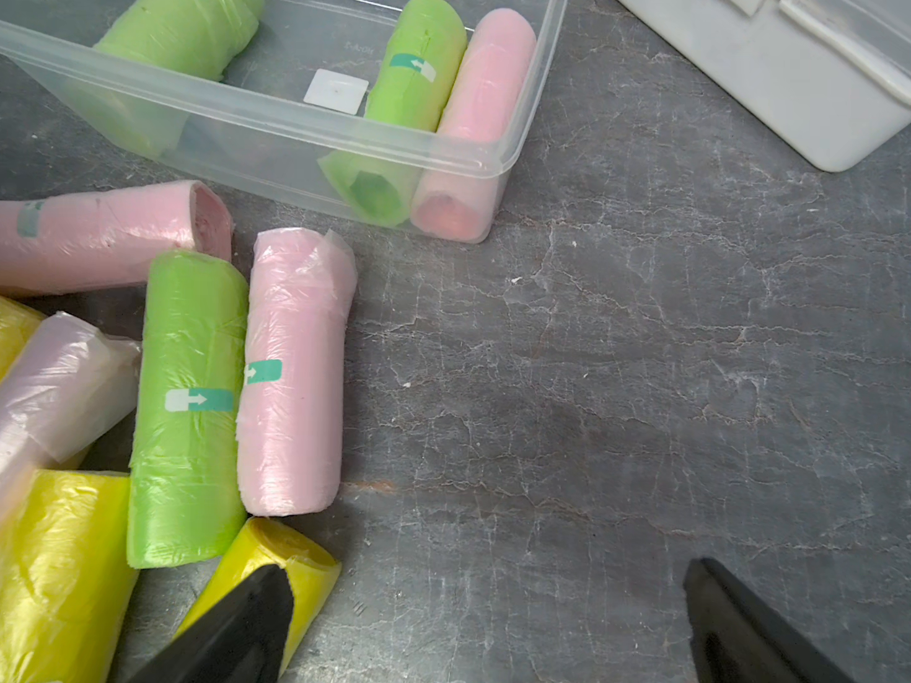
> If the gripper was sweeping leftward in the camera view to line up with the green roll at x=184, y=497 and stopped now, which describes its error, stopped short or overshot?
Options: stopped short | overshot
stopped short
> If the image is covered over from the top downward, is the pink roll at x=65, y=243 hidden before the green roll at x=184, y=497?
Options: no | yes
yes
